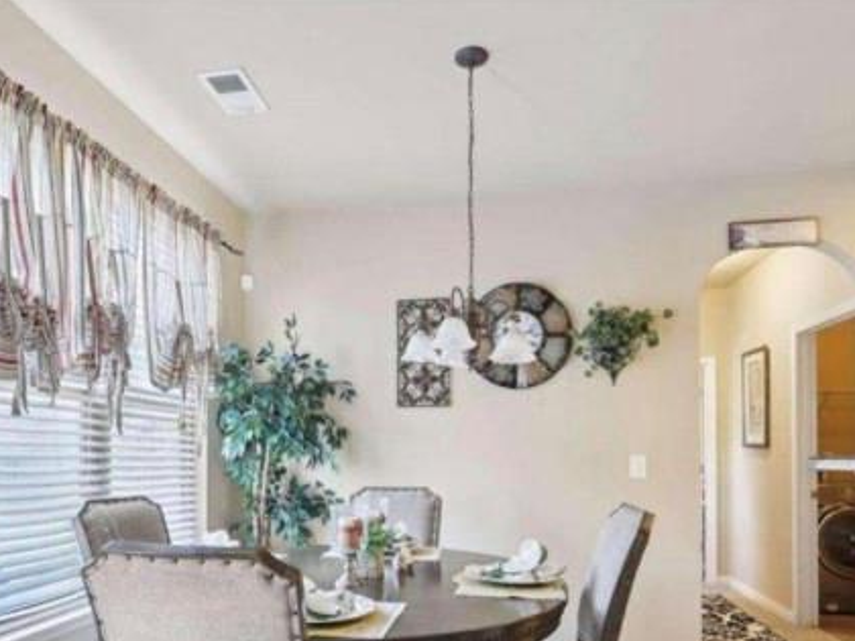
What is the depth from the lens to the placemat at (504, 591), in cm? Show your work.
Edges: (455, 584), (567, 592)
Real span across the line of sight ≈ 34.7 cm
Span in pixels = √((567 - 455)² + (592 - 584)²) = 112 px
Focal length ≈ 750 px
Distance from the camera = focal length · real span / span in pixels = 750 · 34.7 / 112 = 232.4 cm
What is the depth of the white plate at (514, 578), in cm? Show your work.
Edges: (465, 575), (563, 578)
Real span across the line of sight ≈ 31.1 cm
Span in pixels = √((563 - 465)² + (578 - 575)²) = 98 px
Distance from the camera = focal length · real span / span in pixels = 750 · 31.1 / 98 = 238.0 cm
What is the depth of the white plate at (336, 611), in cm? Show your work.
Edges: (305, 610), (375, 609)
Real span across the line of sight ≈ 18.2 cm
Span in pixels = √((375 - 305)² + (610 - 609)²) = 70 px
Distance from the camera = focal length · real span / span in pixels = 750 · 18.2 / 70 = 195.0 cm
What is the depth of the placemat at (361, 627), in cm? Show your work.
Edges: (309, 635), (405, 603)
Real span across the line of sight ≈ 24.7 cm
Span in pixels = √((405 - 309)² + (635 - 603)²) = 101 px
Distance from the camera = focal length · real span / span in pixels = 750 · 24.7 / 101 = 183.4 cm
